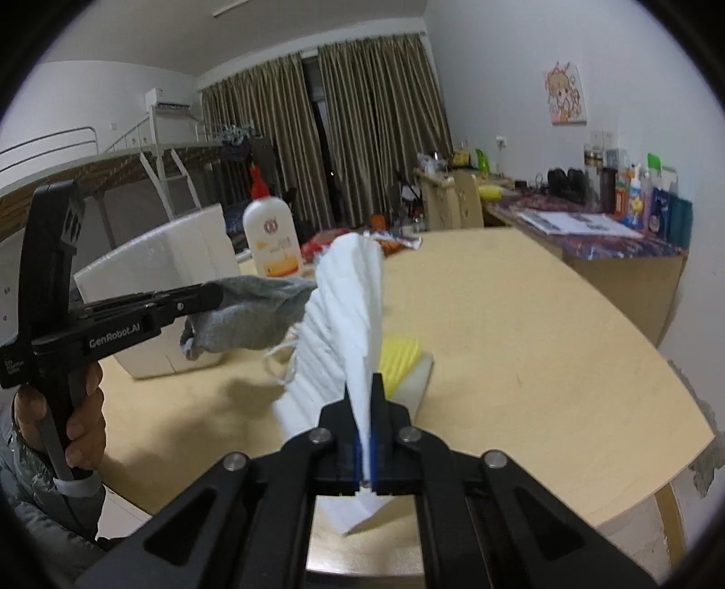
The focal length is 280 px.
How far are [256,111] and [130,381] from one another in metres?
4.006

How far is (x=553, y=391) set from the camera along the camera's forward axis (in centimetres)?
18.1

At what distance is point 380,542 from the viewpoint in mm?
114

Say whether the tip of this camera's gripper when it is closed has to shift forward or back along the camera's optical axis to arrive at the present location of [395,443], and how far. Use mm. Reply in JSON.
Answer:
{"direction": "back", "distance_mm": 51}

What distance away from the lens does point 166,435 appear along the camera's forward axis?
19.3 centimetres

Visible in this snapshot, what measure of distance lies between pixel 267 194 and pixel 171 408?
328mm

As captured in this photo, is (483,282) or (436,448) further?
(483,282)

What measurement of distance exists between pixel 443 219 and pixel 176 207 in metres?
3.099

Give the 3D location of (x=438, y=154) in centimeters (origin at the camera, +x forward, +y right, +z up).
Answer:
(287.6, 90.1, 185.5)

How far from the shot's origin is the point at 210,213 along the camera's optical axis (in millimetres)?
307

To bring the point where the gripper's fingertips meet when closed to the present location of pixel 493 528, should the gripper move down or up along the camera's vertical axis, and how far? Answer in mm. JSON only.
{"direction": "down", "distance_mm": 18}

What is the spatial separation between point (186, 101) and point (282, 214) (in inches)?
166.63

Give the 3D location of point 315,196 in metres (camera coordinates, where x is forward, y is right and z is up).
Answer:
(3.514, -0.649, 1.518)

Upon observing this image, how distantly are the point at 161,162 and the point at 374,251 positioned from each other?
226.2 cm

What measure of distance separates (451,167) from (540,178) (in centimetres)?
145.2

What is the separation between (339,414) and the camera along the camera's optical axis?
0.094 metres

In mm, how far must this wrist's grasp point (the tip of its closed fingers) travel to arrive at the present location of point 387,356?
100

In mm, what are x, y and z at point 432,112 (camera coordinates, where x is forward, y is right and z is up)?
(2802, 879, 2492)

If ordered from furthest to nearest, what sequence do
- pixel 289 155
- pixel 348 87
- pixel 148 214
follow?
pixel 289 155
pixel 348 87
pixel 148 214

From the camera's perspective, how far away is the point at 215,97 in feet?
8.988

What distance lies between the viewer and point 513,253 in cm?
43.1

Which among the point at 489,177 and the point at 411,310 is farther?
the point at 489,177

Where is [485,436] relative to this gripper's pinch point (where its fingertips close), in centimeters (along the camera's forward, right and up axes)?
(3.6, 8.3, -5.2)

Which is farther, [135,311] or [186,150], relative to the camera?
[186,150]

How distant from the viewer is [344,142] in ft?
10.203

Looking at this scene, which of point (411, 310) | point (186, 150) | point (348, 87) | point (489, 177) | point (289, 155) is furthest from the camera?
point (289, 155)

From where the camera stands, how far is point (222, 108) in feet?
9.337
